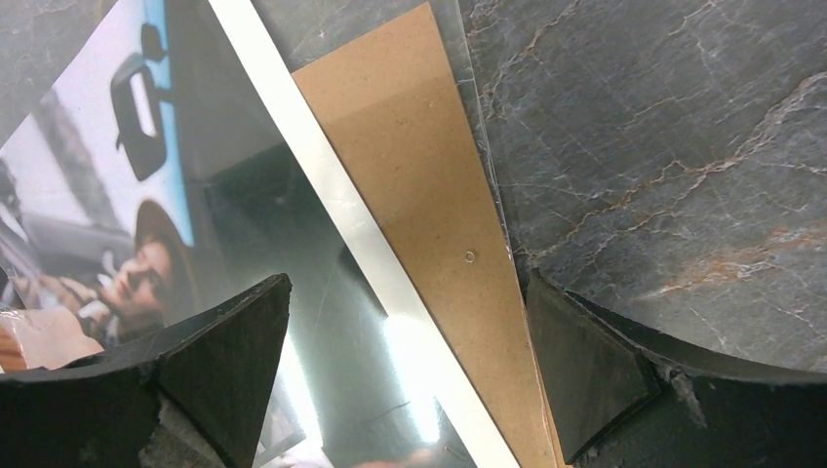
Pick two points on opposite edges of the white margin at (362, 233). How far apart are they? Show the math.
True size ≈ 1.5 cm
Edge pixels: (345, 243), (377, 225)
Size in the image = √((377 − 345)² + (243 − 225)²) = 37 px
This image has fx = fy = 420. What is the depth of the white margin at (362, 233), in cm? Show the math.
Distance from the camera = focal length × true size ÷ size in the image = 420 × 1.5 ÷ 37 = 17.0 cm
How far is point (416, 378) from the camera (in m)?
0.171
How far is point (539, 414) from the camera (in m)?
0.157
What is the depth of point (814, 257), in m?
0.124
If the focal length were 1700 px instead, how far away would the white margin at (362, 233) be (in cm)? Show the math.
Distance from the camera = focal length × true size ÷ size in the image = 1700 × 1.5 ÷ 37 = 68.9 cm
